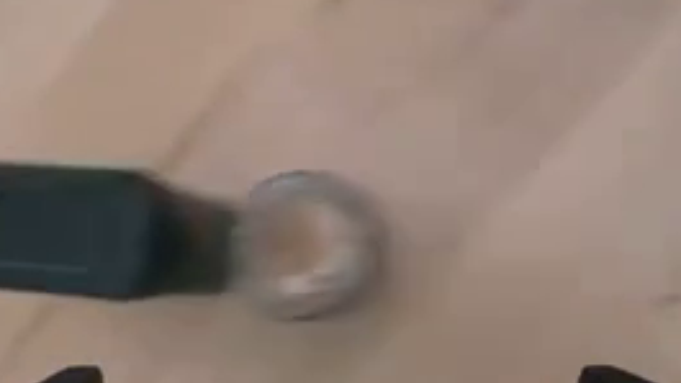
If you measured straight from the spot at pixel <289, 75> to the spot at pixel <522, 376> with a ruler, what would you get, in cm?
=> 11.9 centimeters.
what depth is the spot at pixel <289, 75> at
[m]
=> 0.271 meters.
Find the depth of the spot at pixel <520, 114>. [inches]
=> 10.4 inches.
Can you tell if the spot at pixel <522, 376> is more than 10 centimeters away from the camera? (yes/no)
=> Yes.
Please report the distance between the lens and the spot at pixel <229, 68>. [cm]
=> 27.3 centimeters.
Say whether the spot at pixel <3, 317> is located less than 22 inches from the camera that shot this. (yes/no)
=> Yes.
